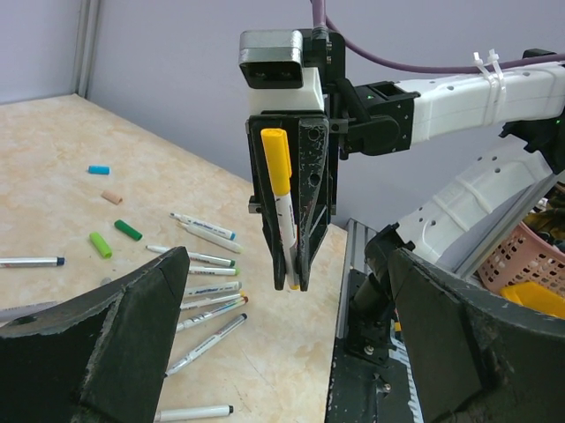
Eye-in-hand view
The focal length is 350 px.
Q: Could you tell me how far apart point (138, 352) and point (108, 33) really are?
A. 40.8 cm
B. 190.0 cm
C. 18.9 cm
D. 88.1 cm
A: D
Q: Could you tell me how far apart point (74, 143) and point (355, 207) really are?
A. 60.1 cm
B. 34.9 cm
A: A
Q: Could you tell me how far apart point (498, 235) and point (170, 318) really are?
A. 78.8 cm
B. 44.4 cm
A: A
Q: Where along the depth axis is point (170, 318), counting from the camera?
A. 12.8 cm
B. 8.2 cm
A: A
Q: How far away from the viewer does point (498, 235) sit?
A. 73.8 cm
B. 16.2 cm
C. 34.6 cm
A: A
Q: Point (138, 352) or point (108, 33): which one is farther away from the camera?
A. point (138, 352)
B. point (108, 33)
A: B
